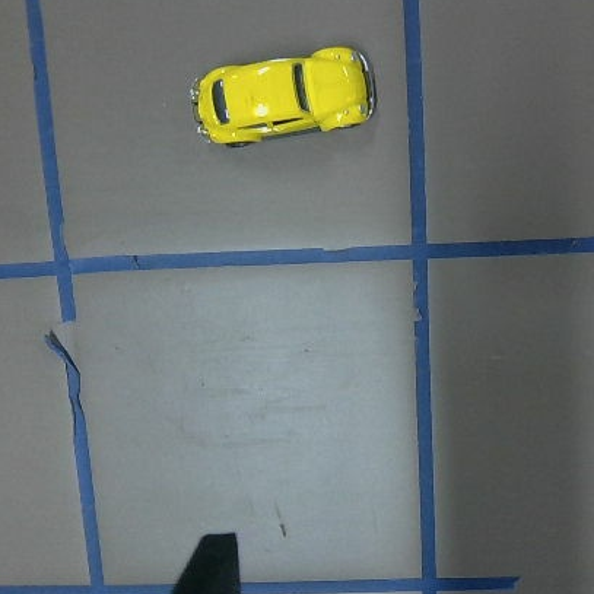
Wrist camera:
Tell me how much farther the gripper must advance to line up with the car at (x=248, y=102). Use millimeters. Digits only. 261
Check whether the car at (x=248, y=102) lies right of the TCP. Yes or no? No.
